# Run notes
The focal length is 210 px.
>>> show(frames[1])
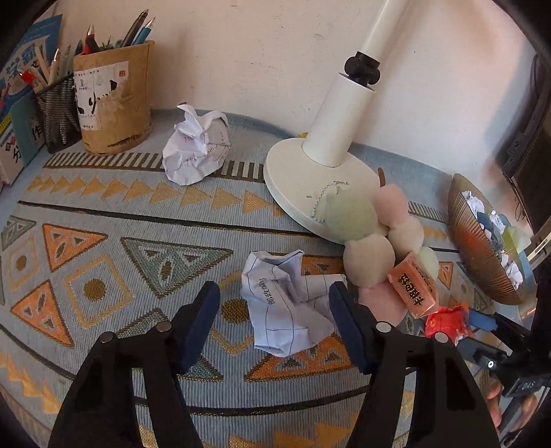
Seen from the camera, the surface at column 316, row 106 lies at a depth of 24.0 cm.
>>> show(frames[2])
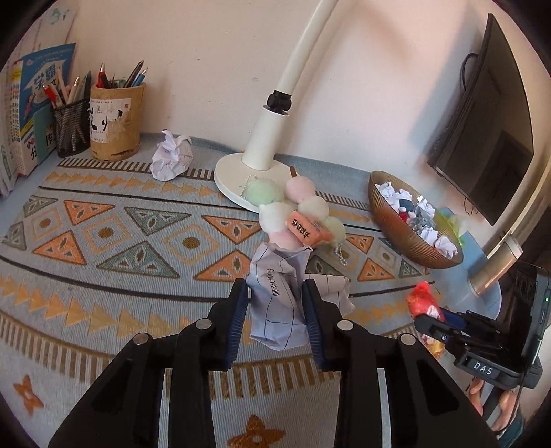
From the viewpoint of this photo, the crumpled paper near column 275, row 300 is 10.3 cm away.
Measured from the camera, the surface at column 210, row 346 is 6.7 cm away.
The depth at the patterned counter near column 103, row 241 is 16.6 cm.
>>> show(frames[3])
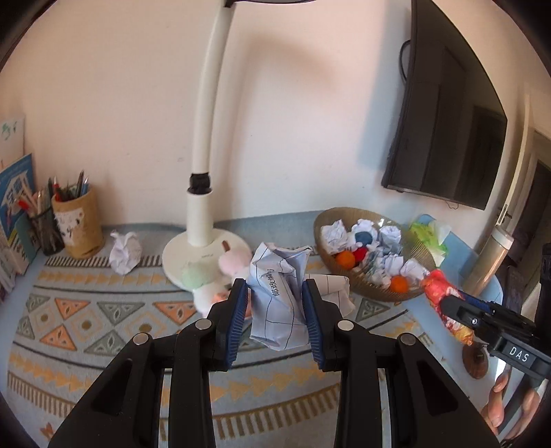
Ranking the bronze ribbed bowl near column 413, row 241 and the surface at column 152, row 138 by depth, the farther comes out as the bronze ribbed bowl near column 413, row 241.
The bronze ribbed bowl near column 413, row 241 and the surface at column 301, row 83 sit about 41.2 cm from each other.
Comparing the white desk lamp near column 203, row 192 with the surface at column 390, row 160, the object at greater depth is the surface at column 390, row 160.
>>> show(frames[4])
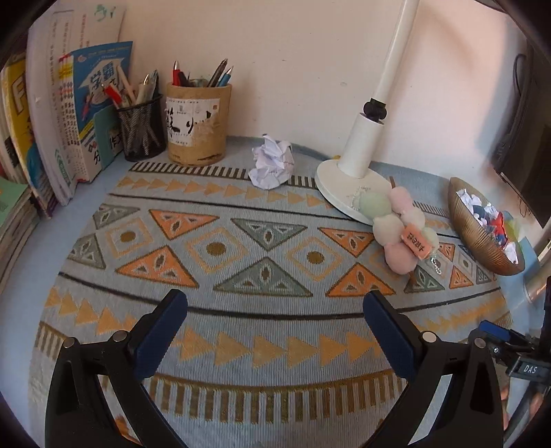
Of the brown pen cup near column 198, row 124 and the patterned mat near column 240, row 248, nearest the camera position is the patterned mat.
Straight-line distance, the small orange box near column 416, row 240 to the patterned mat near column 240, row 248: 18.9 cm.
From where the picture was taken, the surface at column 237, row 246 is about 20.6 cm away.
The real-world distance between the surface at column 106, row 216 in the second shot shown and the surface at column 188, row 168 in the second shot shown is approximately 15.2 cm.
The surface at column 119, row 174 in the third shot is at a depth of 31.5 cm.
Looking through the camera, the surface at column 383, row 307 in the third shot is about 32.2 cm away.
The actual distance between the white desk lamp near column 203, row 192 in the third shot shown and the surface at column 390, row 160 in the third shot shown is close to 36.2 cm.
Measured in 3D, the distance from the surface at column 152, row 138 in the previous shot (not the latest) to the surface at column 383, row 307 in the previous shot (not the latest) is 50.6 cm.
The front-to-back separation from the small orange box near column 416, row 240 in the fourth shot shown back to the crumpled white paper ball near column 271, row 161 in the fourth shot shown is 6.3 cm.
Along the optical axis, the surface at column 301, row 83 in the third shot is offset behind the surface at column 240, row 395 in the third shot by 14.4 cm.
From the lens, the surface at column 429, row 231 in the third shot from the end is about 34.5 cm away.
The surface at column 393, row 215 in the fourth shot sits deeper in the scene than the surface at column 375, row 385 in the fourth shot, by 10.5 cm.
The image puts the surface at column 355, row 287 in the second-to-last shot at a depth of 29.5 cm.
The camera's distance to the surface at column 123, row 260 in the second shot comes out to 16.4 cm.
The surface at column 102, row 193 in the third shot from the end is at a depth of 20.5 cm.
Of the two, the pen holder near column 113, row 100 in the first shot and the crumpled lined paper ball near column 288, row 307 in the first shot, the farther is the pen holder.
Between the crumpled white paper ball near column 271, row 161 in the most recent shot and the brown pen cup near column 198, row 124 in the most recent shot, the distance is 11.2 cm.
